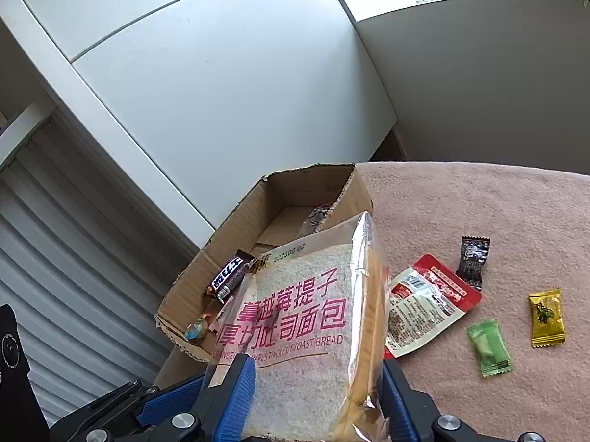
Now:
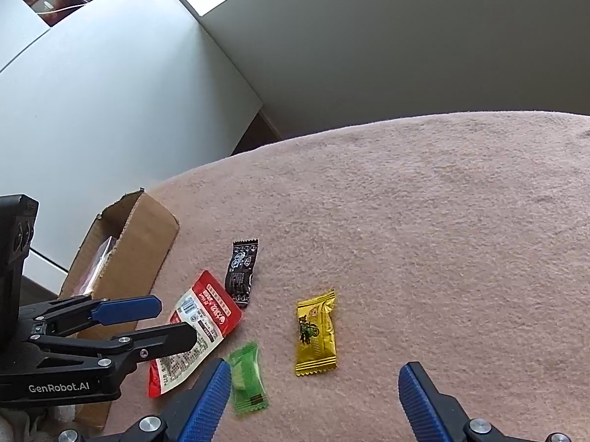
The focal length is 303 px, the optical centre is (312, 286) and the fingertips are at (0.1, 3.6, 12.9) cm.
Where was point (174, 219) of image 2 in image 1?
[371, 202]
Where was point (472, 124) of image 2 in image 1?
out of view
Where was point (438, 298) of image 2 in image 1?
out of view
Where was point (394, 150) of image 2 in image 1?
[576, 197]
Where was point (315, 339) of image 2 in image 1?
[551, 320]
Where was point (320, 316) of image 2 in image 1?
[553, 305]
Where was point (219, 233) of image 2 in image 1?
[435, 226]
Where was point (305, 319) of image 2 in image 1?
[542, 305]
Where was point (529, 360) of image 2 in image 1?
out of view
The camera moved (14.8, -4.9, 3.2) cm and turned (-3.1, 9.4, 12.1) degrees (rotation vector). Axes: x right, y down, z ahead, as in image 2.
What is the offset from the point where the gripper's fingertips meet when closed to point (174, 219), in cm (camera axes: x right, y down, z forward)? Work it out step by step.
Same point in image 1: (371, 202)
Lens distortion: too large to triangulate
Depth ≈ 31.5 cm
Right of the camera ≈ -15.7 cm
Down from the camera ≈ -7.6 cm
From the fingertips = (right, down, depth) − fingertips = (-15.7, -7.6, 31.5) − (0.1, 3.6, 12.9) = (-15.8, -11.2, 18.6) cm
Is that point where the fingertips would close? no
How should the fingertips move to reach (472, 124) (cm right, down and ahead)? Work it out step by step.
Same point in image 1: out of view, so can't triangulate
Depth ≈ 19.1 cm
Right of the camera ≈ 12.8 cm
Down from the camera ≈ -12.9 cm
From the fingertips = (right, down, depth) − fingertips = (12.8, -12.9, 19.1) − (0.1, 3.6, 12.9) = (12.7, -16.5, 6.2) cm
Is that point where the fingertips would close? no
